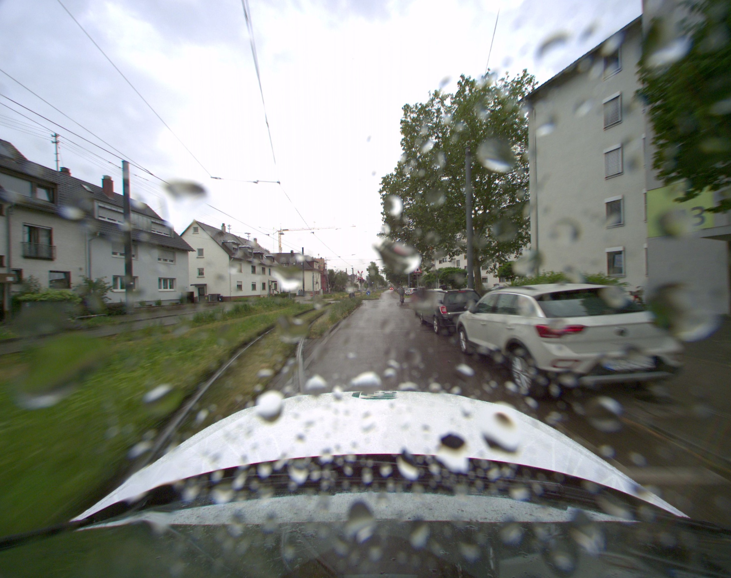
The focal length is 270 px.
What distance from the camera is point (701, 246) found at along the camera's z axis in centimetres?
1037

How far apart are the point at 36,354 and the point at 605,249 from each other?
23.1 m

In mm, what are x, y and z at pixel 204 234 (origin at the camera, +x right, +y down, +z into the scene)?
(-23465, -7362, 38672)

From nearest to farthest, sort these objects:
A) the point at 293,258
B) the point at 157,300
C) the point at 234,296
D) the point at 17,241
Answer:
1. the point at 17,241
2. the point at 157,300
3. the point at 234,296
4. the point at 293,258

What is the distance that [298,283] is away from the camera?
2815 inches

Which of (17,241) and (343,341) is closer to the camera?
(343,341)

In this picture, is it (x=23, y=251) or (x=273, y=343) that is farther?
(x=23, y=251)

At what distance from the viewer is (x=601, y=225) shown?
596 inches

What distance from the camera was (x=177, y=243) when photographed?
2869cm

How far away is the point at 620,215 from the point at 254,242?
5585 centimetres

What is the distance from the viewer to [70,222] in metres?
18.9

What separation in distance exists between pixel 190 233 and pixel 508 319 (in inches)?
1770

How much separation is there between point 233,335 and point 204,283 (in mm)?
35713

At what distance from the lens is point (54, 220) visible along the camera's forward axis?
17.9 m

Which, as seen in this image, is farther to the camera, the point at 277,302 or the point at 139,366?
the point at 277,302

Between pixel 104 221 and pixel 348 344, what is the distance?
86.7 ft

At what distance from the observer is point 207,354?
5975 mm

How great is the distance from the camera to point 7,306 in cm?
1519

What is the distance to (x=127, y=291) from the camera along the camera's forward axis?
75.3 feet

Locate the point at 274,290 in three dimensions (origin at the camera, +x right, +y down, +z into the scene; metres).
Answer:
(-19.34, 0.58, 54.96)

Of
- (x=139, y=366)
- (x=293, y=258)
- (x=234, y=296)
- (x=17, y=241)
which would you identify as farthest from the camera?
(x=293, y=258)

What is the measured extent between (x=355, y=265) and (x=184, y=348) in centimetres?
3373

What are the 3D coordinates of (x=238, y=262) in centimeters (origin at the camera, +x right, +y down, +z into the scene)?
(-1996, -369, 4127)
